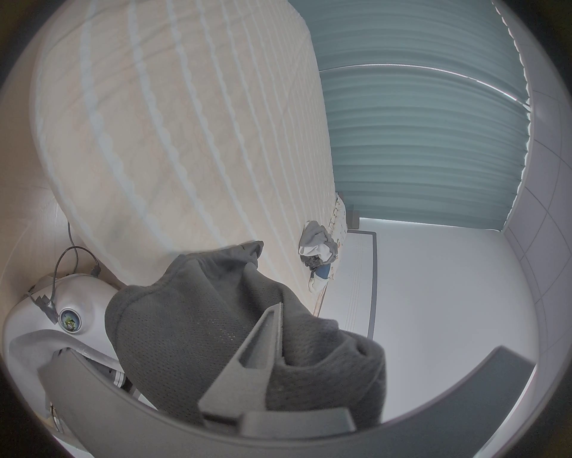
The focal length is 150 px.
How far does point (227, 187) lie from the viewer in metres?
0.27

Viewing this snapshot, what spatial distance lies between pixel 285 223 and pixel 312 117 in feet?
2.06

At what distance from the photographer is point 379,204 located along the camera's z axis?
1715 mm

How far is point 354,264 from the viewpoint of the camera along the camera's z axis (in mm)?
1369

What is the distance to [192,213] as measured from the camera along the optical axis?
0.703ft

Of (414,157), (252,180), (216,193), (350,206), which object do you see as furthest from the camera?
(350,206)

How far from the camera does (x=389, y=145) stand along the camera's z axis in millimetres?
1244

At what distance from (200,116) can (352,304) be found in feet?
4.43

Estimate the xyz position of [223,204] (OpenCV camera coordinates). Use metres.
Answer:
(-0.114, -0.044, 0.271)

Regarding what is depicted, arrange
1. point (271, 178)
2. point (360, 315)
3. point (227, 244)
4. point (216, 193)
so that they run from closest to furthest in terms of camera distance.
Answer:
point (216, 193) → point (227, 244) → point (271, 178) → point (360, 315)

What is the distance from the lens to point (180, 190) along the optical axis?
19.1 centimetres

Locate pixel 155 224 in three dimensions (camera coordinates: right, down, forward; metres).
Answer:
(-0.167, -0.006, 0.164)

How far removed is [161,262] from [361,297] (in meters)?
1.32

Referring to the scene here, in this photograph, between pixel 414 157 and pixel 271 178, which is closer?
pixel 271 178

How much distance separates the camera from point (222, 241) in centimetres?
27.5

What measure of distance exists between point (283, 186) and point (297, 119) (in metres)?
0.31

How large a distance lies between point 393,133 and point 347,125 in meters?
0.46

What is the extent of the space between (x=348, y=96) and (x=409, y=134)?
69.6 cm

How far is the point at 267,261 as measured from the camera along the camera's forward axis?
432mm

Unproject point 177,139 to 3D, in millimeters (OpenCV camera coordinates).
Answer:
(-152, -126, 173)

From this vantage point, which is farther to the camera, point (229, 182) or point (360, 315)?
point (360, 315)

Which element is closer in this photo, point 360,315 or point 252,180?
point 252,180

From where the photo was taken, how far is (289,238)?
0.55 metres
